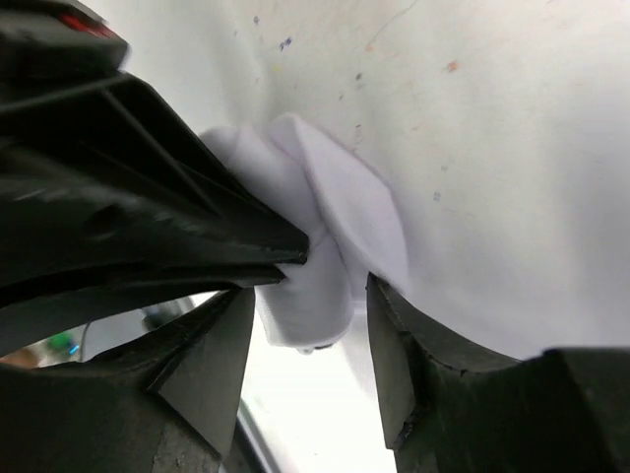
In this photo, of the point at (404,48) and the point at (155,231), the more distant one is the point at (404,48).
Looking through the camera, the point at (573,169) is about ten centimetres away.
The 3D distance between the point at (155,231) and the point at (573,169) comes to ten centimetres.
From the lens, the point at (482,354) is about seven centimetres away.
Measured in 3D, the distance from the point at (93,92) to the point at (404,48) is eight centimetres.
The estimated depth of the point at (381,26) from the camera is twelve centimetres.
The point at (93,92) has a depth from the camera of nine centimetres.
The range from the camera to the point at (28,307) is seven centimetres.
